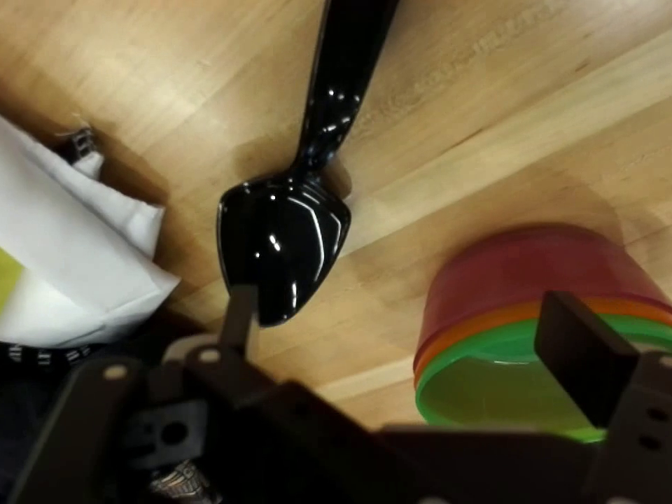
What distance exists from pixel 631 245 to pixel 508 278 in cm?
7.7

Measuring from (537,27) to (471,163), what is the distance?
5.8 cm

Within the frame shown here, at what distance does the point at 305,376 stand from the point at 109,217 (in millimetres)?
194

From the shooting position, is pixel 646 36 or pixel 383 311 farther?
pixel 383 311

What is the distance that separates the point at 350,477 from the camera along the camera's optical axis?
7.3cm

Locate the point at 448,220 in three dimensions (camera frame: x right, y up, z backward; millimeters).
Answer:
(52, 15, -242)

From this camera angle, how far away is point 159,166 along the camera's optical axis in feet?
0.729

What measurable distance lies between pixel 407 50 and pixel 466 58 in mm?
21

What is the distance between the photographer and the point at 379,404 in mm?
396

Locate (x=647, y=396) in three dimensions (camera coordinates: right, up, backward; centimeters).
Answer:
(5.8, -2.7, -9.9)

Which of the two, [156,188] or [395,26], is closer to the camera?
[395,26]

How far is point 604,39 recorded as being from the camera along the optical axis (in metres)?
0.175

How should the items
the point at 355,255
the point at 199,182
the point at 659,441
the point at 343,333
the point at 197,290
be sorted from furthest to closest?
1. the point at 343,333
2. the point at 197,290
3. the point at 355,255
4. the point at 199,182
5. the point at 659,441

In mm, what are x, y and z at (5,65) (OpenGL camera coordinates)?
(-124, 70, -186)

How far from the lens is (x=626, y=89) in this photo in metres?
0.189

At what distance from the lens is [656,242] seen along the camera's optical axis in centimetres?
24.8

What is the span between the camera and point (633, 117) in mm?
198

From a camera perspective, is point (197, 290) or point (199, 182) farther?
point (197, 290)

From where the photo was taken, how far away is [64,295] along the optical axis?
22.5 cm

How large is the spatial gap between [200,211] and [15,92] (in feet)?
0.291

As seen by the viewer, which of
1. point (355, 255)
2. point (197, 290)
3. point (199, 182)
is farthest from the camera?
point (197, 290)

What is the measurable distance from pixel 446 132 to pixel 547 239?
7.0 centimetres

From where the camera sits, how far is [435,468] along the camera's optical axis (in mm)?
81
